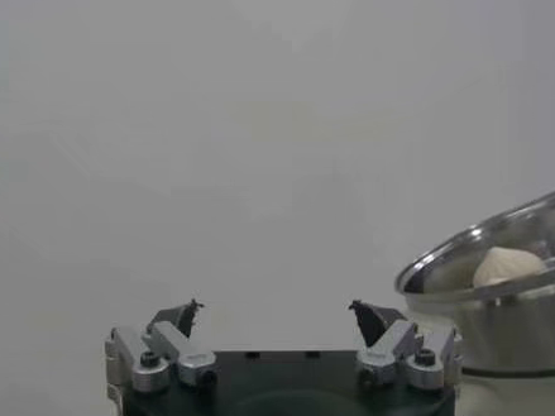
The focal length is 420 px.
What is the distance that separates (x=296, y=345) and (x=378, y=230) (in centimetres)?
22.8

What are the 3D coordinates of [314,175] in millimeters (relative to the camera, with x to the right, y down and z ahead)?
(58, -52, 676)

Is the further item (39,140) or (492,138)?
(492,138)

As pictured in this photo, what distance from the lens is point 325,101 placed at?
2.230ft

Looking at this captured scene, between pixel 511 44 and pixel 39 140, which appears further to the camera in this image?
pixel 511 44

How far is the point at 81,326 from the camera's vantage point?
2.057ft

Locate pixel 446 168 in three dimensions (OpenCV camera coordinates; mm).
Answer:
(277, -64, 700)

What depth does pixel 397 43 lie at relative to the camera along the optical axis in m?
0.695

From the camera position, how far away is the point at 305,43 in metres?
0.676

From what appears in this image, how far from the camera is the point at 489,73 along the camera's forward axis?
2.347ft

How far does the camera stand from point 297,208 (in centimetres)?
67.2

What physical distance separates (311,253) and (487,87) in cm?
40.4

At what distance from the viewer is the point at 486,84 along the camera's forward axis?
0.714 meters

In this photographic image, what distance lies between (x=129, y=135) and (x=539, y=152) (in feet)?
2.212

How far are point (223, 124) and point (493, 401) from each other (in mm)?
503

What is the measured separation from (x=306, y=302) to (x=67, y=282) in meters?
0.378

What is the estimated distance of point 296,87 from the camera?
0.674 metres

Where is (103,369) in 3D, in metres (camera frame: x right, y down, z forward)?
(-0.273, 0.253, 0.628)

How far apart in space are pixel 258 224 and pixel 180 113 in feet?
0.706

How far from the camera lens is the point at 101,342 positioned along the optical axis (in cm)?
62.9
